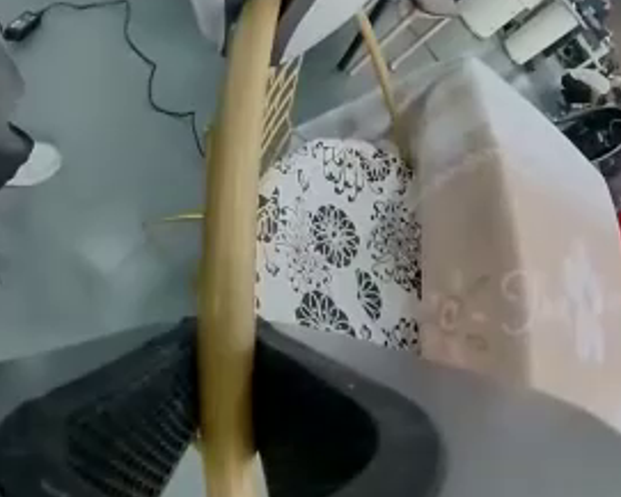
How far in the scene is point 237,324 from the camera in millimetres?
105

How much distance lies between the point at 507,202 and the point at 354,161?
199 millimetres

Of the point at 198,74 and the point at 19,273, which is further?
the point at 198,74

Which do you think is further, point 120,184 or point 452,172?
point 120,184

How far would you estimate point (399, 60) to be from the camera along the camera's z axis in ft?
4.927

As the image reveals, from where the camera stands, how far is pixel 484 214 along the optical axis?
0.382 metres

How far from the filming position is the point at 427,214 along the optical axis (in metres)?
0.457

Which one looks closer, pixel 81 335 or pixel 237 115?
pixel 237 115

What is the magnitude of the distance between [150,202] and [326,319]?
59.0 centimetres

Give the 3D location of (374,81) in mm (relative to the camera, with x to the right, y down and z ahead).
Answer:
(310, -712, 1422)

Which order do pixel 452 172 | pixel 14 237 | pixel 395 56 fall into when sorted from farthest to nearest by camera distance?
pixel 395 56 → pixel 14 237 → pixel 452 172

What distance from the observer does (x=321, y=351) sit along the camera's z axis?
3.99 inches

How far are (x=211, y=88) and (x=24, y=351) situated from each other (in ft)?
2.874

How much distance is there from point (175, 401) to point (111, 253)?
0.774m

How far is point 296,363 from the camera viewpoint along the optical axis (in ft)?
0.312

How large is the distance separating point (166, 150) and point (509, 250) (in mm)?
811

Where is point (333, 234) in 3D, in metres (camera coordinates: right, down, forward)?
(0.030, -0.017, 0.465)

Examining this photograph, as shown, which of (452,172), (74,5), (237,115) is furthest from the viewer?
(74,5)

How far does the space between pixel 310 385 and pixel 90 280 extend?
793mm

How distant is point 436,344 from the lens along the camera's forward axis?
0.410 meters

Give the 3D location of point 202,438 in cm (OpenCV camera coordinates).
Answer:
(-3.2, 6.4, 10.9)

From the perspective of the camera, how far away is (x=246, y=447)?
10.8cm

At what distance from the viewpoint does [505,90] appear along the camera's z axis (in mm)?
467
